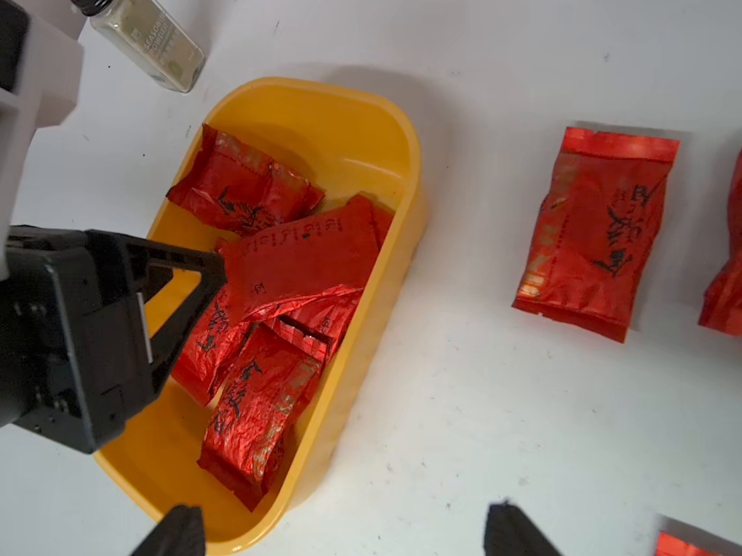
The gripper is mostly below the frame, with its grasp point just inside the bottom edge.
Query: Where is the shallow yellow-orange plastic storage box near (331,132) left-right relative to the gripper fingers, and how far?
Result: left by 7 millimetres
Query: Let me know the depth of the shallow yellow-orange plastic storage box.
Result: 300 millimetres
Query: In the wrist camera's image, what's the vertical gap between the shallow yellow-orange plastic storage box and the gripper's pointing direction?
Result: up by 31 millimetres
